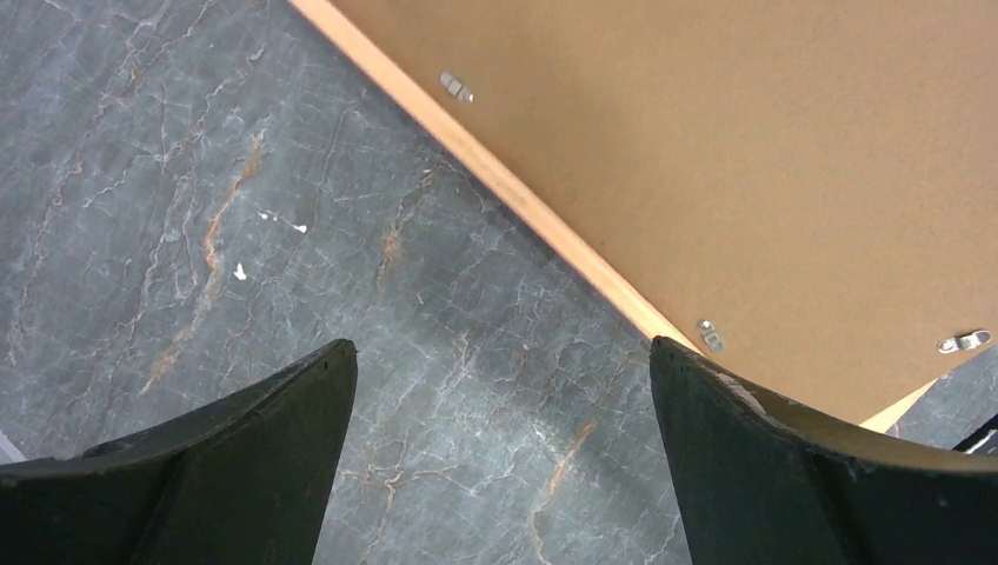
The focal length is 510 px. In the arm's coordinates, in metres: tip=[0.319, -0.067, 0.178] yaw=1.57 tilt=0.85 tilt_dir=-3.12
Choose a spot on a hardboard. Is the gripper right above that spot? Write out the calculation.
Hardboard: pixel (753, 140)
Going straight down, the gripper lands at: (512, 304)
Offset right in the picture ≈ 0.132 m
Offset up in the picture ≈ 0.091 m
Picture right, in the arm's axes = (cos(yaw), sin(yaw)) = (cos(1.57), sin(1.57)) = (0.001, 1.000)
Picture up, in the arm's axes = (-sin(yaw), cos(yaw)) = (-1.000, 0.001)
Move = offset right × picture right + offset up × picture up = 0.132 × (0.001, 1.000) + 0.091 × (-1.000, 0.001) = (-0.091, 0.132) m
Goal = tip + move = (0.319, -0.067) + (-0.091, 0.132) = (0.228, 0.065) m
Distance to move = √((-0.091)² + 0.132²) = 0.160 m
Lined up (within 0.02 m)? 0.160 ≥ 0.02, so no
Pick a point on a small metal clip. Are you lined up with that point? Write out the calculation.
Small metal clip: pixel (456, 87)
Going straight down, the gripper lands at: (512, 304)
Offset right in the picture ≈ -0.030 m
Offset up in the picture ≈ 0.127 m
Picture right, in the arm's axes = (cos(yaw), sin(yaw)) = (cos(1.57), sin(1.57)) = (0.001, 1.000)
Picture up, in the arm's axes = (-sin(yaw), cos(yaw)) = (-1.000, 0.001)
Move = offset right × picture right + offset up × picture up = -0.030 × (0.001, 1.000) + 0.127 × (-1.000, 0.001) = (-0.127, -0.030) m
Goal = tip + move = (0.319, -0.067) + (-0.127, -0.030) = (0.192, -0.097) m
Distance to move = √((-0.127)² + (-0.030)²) = 0.130 m
Lined up (within 0.02 m)? 0.130 ≥ 0.02, so no
